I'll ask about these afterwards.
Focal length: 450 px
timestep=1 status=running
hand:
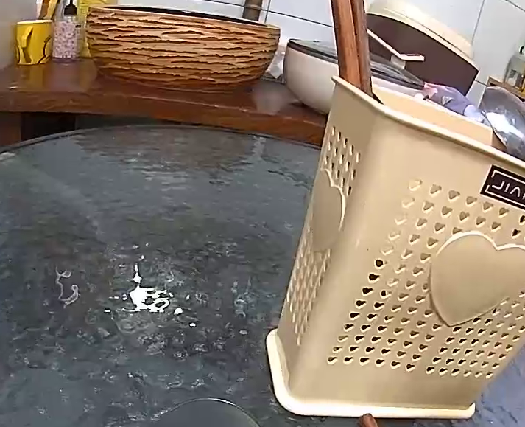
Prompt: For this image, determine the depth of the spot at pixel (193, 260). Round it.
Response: ~32 centimetres

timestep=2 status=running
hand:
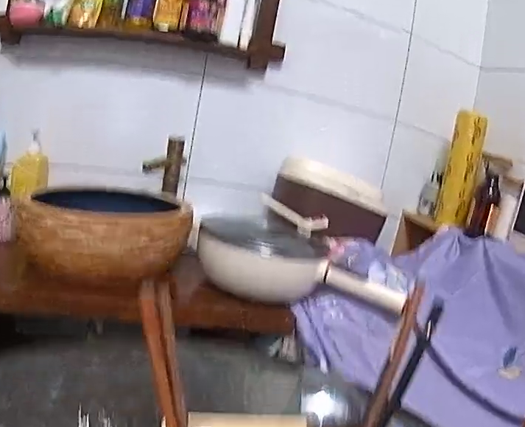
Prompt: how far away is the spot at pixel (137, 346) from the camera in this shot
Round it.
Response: ~63 centimetres

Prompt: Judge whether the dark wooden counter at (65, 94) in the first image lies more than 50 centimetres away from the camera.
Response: yes

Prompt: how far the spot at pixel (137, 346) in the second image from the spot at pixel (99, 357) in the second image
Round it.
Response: ~7 centimetres

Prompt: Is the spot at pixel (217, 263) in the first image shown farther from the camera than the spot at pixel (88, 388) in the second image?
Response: no

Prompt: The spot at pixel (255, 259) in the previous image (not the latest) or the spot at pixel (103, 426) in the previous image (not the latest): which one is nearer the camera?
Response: the spot at pixel (103, 426) in the previous image (not the latest)

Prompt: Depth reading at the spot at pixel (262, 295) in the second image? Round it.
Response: ~89 centimetres

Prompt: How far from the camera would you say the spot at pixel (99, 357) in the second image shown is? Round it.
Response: ~58 centimetres

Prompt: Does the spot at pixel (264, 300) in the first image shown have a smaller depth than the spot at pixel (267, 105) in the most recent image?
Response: yes

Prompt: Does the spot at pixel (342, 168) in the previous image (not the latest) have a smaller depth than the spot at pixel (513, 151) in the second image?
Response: yes

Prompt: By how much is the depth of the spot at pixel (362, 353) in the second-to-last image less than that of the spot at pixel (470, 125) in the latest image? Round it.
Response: 103 centimetres

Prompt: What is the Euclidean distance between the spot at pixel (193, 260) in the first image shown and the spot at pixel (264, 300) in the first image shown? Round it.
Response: ~6 centimetres

